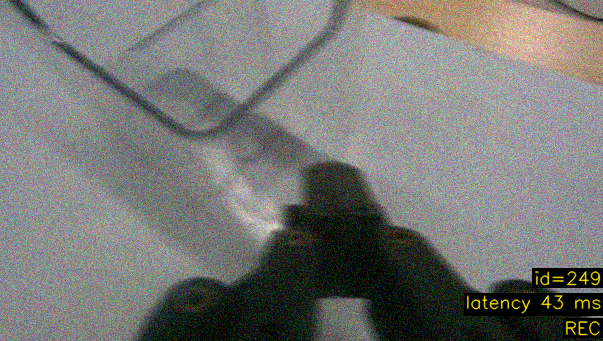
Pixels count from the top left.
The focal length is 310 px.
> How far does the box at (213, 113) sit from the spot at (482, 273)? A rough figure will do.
Around 6 inches
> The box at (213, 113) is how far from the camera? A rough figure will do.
Around 7 inches
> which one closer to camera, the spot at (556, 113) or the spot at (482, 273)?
The spot at (482, 273)
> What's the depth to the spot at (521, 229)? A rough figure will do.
Around 5 inches
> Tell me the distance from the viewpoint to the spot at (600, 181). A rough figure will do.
Around 6 inches
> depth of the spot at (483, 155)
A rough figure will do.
Around 6 inches
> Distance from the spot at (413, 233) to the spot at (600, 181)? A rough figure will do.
Around 5 inches
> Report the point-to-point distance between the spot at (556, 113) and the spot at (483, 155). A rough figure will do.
Around 2 inches
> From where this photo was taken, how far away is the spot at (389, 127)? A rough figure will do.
Around 6 inches
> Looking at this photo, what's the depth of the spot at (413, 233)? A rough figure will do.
Around 3 inches
